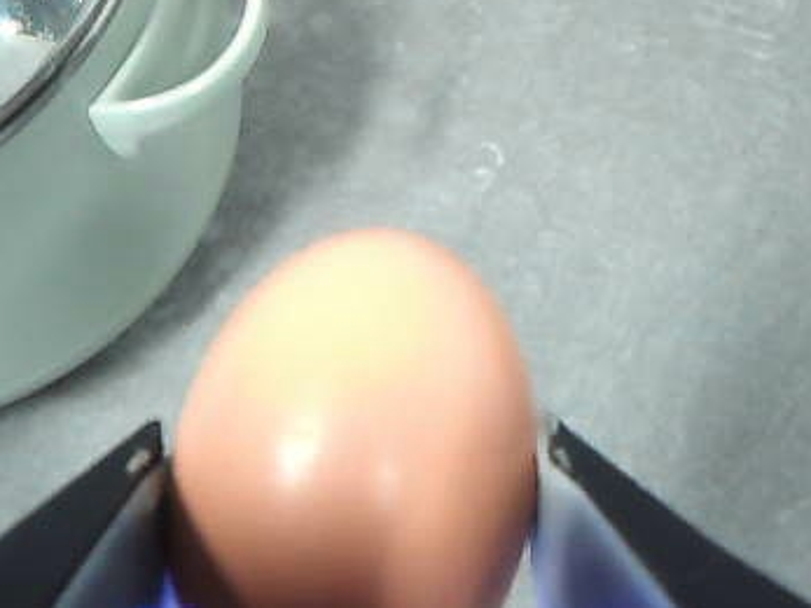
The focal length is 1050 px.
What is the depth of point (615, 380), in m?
0.36
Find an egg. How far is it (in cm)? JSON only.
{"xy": [356, 482], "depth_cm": 10.4}
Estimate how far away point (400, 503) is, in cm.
10.4
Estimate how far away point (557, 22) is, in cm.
43.7
